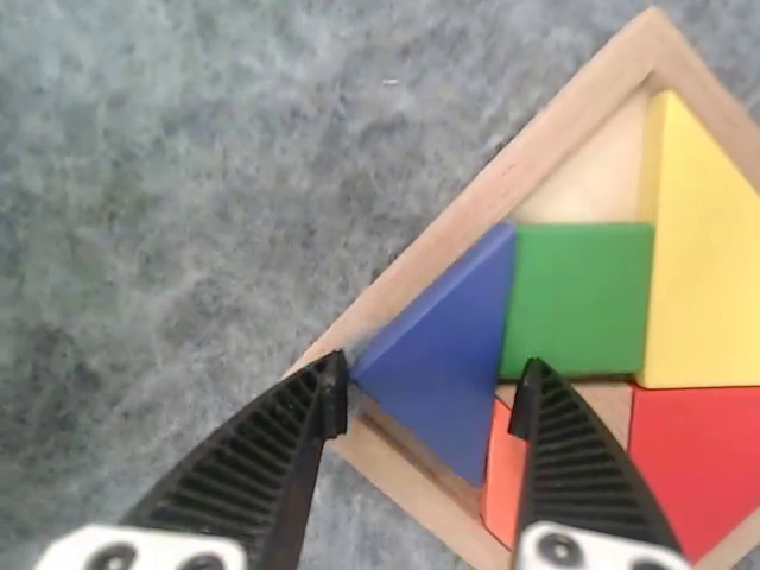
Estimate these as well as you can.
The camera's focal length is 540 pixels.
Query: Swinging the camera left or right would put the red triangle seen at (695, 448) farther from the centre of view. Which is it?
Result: left
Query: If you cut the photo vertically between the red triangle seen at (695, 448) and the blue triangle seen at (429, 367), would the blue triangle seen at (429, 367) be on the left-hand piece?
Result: yes
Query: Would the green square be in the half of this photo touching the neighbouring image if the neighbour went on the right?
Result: yes
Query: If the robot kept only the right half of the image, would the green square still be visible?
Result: yes
